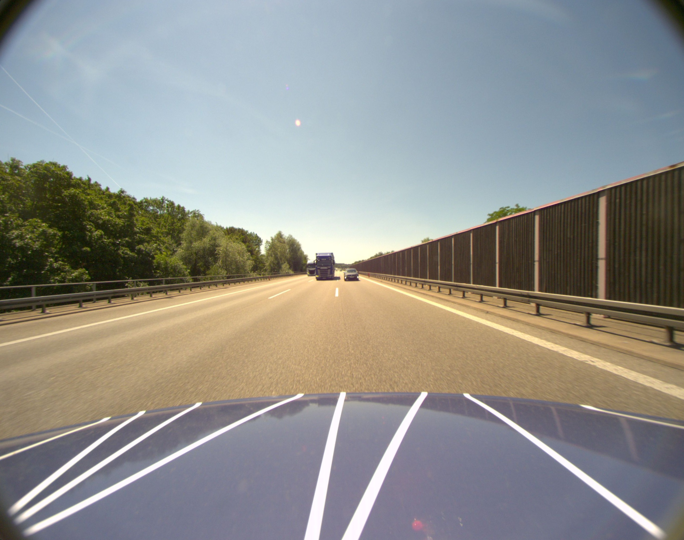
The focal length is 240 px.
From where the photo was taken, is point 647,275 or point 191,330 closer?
point 647,275

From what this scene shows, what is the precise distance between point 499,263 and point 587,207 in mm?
3782

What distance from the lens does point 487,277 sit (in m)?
10.8

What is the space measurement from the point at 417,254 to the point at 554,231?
13.2m

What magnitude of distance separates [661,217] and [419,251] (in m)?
15.2

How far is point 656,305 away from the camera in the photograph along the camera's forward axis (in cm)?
505

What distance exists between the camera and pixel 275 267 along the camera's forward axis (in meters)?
59.8

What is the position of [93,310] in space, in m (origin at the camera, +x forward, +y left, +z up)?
(10.76, 11.20, -1.68)

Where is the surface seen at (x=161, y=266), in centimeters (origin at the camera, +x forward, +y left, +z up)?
(2006, 1518, 53)

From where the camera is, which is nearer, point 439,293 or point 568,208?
point 568,208

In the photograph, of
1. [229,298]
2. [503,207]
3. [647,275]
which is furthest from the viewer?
[503,207]

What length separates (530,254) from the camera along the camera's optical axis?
27.5ft

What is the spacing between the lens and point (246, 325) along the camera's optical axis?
24.3ft

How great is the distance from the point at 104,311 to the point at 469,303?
1598 centimetres

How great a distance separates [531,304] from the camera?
6477mm

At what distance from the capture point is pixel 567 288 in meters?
7.03

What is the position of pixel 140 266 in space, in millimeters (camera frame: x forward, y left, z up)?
(19691, 16654, 510)

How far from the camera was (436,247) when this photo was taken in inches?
650

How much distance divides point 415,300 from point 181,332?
30.6ft

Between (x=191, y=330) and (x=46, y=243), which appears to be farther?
(x=46, y=243)

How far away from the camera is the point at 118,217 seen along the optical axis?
19934mm

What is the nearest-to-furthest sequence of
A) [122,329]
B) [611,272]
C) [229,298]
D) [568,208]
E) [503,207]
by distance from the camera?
[611,272], [568,208], [122,329], [229,298], [503,207]

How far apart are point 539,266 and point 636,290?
8.82ft
